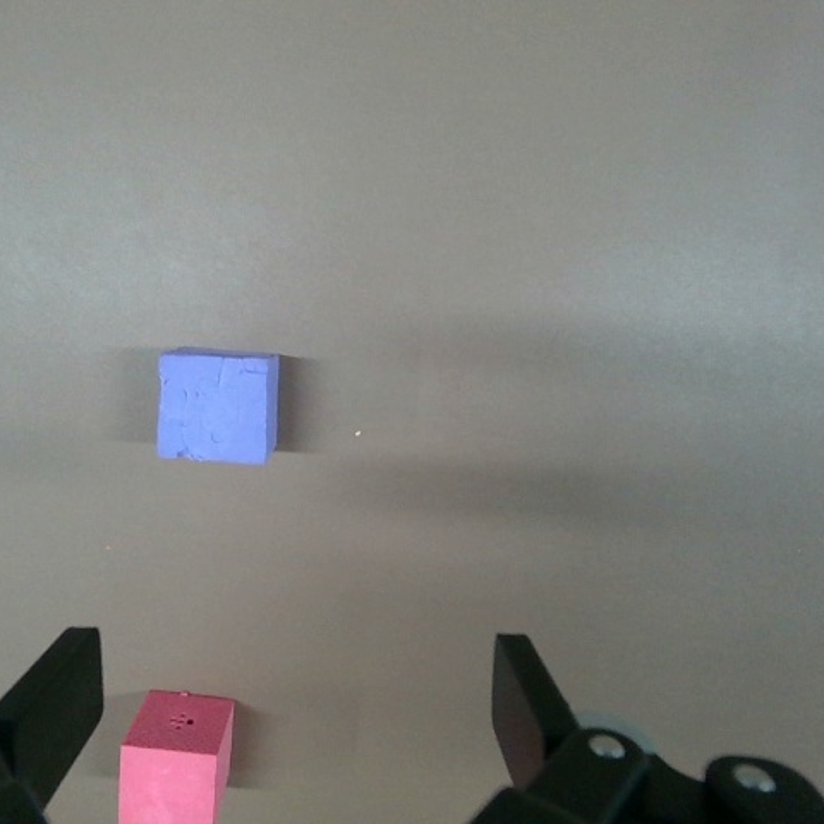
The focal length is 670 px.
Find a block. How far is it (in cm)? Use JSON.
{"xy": [218, 395], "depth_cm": 36.5}
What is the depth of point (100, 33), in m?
0.389
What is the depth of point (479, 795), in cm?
46.6
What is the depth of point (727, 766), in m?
0.100
